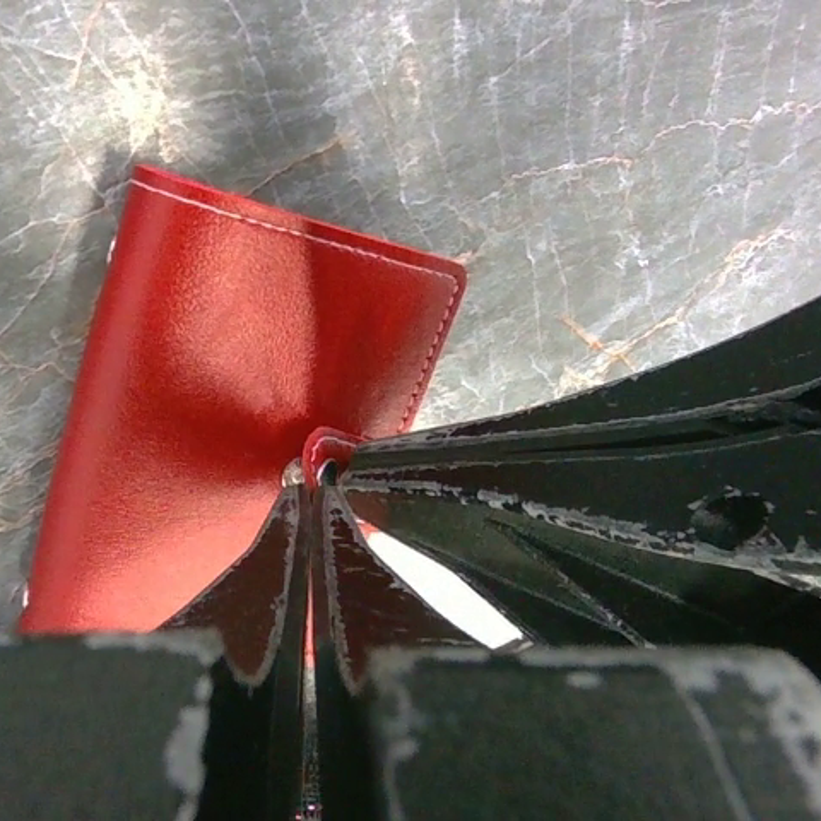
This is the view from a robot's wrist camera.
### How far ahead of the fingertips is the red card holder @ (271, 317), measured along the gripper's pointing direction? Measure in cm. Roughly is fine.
2 cm.

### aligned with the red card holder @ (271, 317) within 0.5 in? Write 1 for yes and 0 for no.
0

